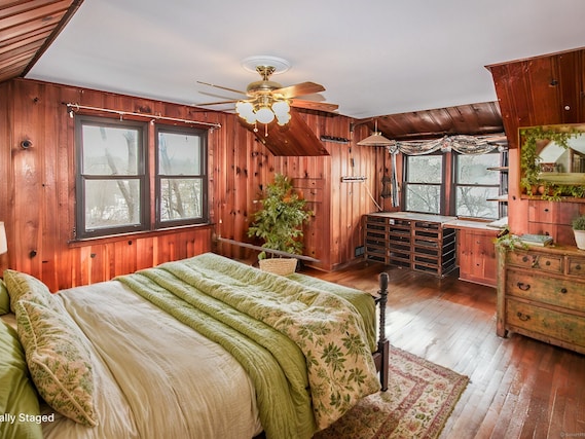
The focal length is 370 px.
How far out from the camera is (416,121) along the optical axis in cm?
552

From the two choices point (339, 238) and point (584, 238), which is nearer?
point (584, 238)

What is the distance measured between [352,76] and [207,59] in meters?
1.29

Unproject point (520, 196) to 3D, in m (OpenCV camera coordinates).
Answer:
(2.20, -0.22, 3.56)

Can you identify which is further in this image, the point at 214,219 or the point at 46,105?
the point at 214,219

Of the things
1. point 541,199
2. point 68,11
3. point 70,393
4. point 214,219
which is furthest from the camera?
point 214,219

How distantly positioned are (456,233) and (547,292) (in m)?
2.39

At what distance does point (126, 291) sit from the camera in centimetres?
263

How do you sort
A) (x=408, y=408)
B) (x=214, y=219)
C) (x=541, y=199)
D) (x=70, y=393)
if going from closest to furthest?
(x=70, y=393) → (x=408, y=408) → (x=541, y=199) → (x=214, y=219)

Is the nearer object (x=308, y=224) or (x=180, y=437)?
(x=180, y=437)

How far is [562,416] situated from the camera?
226 cm

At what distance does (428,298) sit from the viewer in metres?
4.32

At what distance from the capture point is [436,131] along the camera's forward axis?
18.5 ft

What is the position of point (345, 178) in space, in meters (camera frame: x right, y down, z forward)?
(0.81, -0.62, 5.55)

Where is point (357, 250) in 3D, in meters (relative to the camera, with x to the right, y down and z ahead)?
(1.05, 0.50, 5.95)

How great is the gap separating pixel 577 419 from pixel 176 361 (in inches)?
94.1

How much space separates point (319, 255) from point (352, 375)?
12.0 ft

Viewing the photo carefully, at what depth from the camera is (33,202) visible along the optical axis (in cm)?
352

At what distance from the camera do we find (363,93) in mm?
3928

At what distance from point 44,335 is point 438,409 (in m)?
2.25

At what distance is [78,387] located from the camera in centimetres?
130

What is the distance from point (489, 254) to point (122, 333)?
4.49 meters

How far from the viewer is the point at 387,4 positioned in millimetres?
1912
